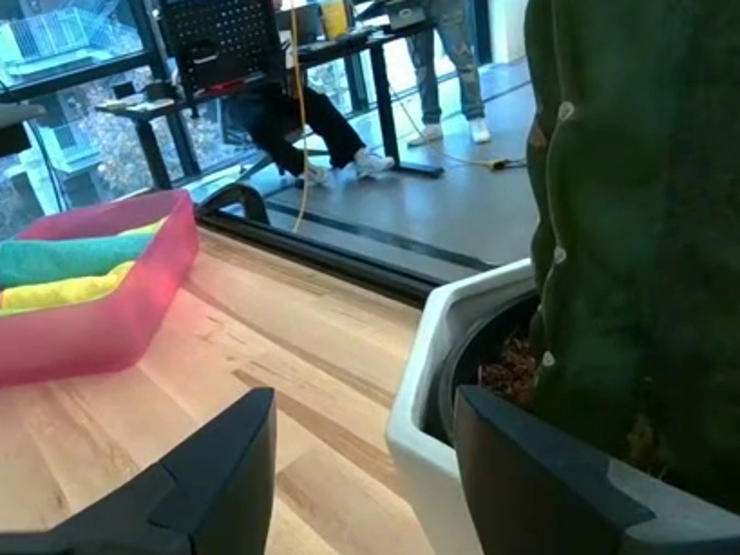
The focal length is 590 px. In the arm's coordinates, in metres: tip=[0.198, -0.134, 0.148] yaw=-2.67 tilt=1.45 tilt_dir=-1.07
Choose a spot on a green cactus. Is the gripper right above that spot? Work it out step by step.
Green cactus: at (684, 237)
Going straight down, the gripper lands: below the image
Gap right in the image ≈ 0.066 m
Gap up in the image ≈ 0.019 m
Image right, in the arm's axes = (cos(yaw), sin(yaw)) = (cos(-2.67), sin(-2.67)) = (-0.891, -0.454)
Image up, in the arm's axes = (-sin(yaw), cos(yaw)) = (0.454, -0.891)
Move = gap right * image right + gap up * image up = 0.066 * (-0.891, -0.454) + 0.019 * (0.454, -0.891) = (-0.050, -0.047) m
Goal = tip + move = (0.198, -0.134) + (-0.050, -0.047) = (0.148, -0.181) m
Length of the move = sqrt((-0.050)^2 + (-0.047)^2) = 0.069 m
Lined up (within 0.02 m)? 0.069 >= 0.02, so no
